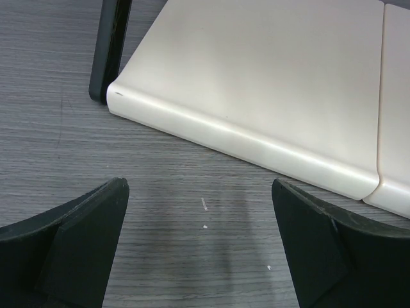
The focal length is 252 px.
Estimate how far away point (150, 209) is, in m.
0.19
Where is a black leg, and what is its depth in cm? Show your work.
Position in the image: (110, 45)
Endpoints: (95, 48), (122, 53)
Size in pixels = sqrt((122 - 95)**2 + (53 - 48)**2) = 27 px
Actual size ~ 2.1 cm
Distance = focal length * actual size / size in pixels = 252 * 2.1 / 27 = 19.6 cm
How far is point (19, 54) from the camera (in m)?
0.24
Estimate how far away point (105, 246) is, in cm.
11.6
